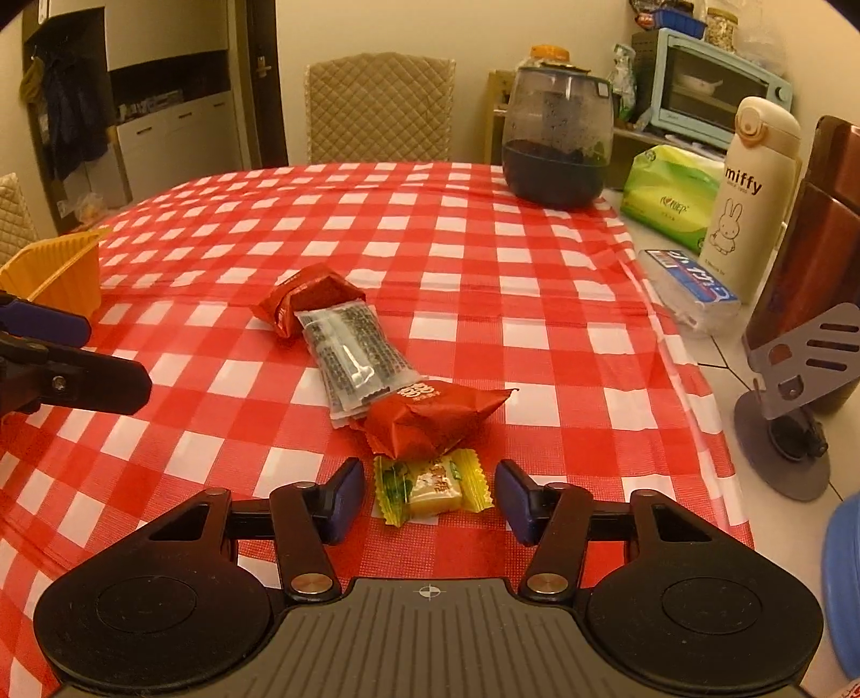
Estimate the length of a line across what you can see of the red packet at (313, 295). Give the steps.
Actual size ~ 5.5 cm
Edge pixels: (266, 323), (344, 278)
Apparent size = sqrt((344 - 266)**2 + (323 - 278)**2) = 90 px
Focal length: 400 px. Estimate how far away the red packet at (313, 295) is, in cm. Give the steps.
Depth = focal length * actual size / apparent size = 400 * 5.5 / 90 = 24.4 cm
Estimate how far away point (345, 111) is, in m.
0.96
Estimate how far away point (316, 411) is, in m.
0.20
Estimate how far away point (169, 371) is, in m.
0.22
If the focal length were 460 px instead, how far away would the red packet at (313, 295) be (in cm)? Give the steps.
Depth = focal length * actual size / apparent size = 460 * 5.5 / 90 = 28.1 cm
